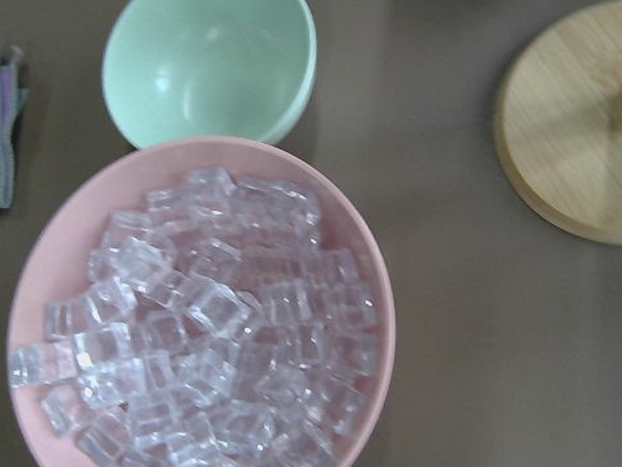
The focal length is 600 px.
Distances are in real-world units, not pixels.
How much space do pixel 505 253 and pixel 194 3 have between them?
0.806ft

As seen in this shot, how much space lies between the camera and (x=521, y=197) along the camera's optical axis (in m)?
0.364

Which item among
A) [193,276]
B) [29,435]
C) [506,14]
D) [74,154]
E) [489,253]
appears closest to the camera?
[29,435]

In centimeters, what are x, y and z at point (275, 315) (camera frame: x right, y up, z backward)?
(-2.0, -4.5, -33.3)

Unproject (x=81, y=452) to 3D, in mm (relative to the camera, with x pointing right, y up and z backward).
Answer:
(-117, -111, -306)

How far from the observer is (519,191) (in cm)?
36.4

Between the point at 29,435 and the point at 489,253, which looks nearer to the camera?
the point at 29,435

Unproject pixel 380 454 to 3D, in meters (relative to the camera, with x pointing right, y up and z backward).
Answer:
(0.041, -0.130, -0.351)

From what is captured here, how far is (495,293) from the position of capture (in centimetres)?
35.5

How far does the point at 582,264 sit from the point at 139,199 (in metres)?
0.253

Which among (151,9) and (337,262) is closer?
(337,262)

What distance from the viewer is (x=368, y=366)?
305 mm

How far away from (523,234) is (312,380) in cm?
15.3

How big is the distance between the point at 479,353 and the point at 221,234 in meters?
0.165

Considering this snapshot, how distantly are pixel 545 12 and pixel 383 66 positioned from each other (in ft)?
0.355

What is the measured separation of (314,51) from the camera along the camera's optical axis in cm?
35.6

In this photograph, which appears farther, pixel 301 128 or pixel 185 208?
pixel 301 128

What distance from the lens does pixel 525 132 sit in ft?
1.184

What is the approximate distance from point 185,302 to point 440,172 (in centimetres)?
17.5

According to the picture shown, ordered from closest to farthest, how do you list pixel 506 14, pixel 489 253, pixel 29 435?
pixel 29 435 → pixel 489 253 → pixel 506 14

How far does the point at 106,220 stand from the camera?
0.322 meters

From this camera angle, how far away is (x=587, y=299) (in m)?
0.343

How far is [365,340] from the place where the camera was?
313mm
